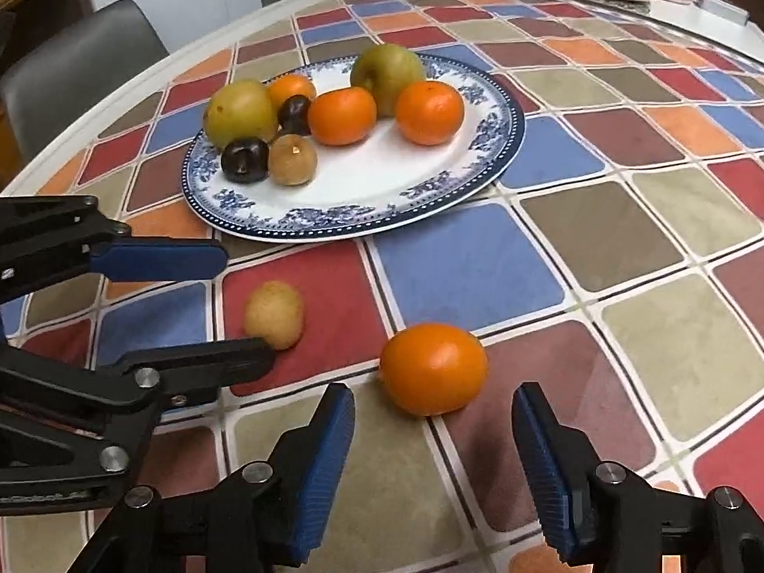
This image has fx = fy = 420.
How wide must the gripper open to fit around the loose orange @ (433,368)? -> 3 cm
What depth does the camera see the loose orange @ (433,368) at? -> 12 cm
